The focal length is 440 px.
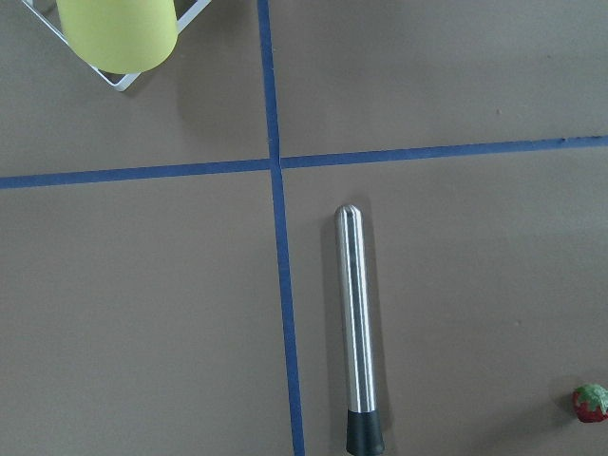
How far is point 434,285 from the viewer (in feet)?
1.288

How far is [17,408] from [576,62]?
0.580m

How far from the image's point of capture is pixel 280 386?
382mm

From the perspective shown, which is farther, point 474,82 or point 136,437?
point 474,82

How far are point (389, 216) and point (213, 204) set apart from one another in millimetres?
155

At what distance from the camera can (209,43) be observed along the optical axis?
38.7 cm

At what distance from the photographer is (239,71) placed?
388 millimetres

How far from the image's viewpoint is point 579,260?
40.1 centimetres

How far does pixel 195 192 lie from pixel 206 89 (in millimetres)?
90

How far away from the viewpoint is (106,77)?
0.369 meters

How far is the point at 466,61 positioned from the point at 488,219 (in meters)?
0.145

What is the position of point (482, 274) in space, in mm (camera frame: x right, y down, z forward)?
(159, 39, 395)

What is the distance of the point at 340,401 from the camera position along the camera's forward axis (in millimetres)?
385

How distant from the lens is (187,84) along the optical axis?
38.5 cm

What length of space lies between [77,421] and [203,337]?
0.413 ft

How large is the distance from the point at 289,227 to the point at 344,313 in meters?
0.088

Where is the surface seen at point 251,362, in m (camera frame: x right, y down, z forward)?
(-0.046, 0.114, 0.381)

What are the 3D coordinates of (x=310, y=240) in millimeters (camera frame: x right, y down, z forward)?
(5, 9, 387)

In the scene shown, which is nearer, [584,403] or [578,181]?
[584,403]

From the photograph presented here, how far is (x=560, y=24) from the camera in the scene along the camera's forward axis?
40.6cm
